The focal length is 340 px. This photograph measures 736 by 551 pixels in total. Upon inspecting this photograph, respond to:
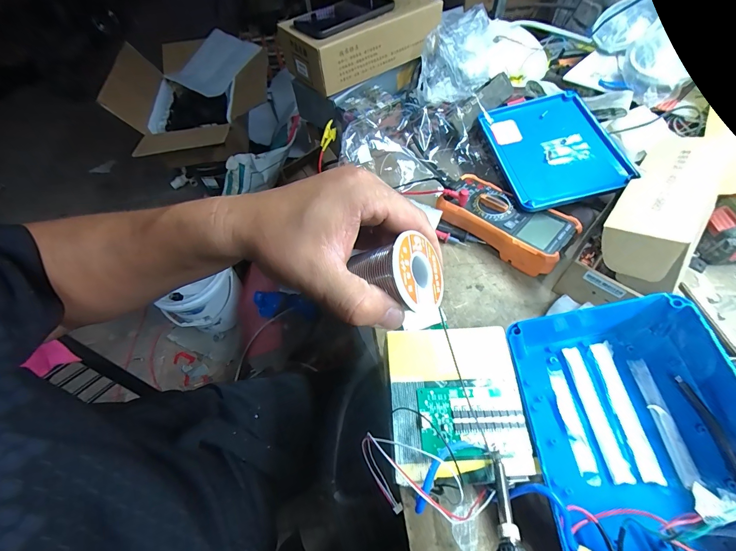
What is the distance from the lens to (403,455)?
0.907 ft

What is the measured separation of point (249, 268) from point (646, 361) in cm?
115.2

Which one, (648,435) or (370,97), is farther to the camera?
(370,97)

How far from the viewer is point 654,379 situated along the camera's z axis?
0.319 metres

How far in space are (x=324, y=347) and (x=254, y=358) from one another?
0.793 feet

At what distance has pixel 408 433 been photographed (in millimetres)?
284

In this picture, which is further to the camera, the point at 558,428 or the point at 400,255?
the point at 558,428

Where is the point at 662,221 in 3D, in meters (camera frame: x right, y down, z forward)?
(0.265, -0.049, 0.304)

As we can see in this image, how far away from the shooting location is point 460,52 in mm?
575

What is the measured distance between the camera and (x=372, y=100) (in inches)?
21.93

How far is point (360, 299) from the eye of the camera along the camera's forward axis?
0.192 meters

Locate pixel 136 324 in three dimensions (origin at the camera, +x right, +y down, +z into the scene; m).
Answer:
(-0.866, 0.182, 1.260)

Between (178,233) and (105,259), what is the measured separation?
0.079 metres

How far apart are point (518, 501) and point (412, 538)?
4.06 inches

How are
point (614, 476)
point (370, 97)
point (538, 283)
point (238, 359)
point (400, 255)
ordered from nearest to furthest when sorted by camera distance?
point (400, 255)
point (614, 476)
point (538, 283)
point (370, 97)
point (238, 359)

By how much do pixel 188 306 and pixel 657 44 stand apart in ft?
3.949

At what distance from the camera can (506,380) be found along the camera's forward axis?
12.11 inches

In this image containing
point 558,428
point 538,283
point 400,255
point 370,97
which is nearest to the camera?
point 400,255

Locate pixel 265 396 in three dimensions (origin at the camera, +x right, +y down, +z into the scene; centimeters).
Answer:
(-15.9, 19.0, 52.6)

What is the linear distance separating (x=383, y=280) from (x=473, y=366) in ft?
0.510

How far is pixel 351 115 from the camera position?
21.84 inches

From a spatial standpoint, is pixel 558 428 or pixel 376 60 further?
pixel 376 60

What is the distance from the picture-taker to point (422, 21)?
0.554 meters
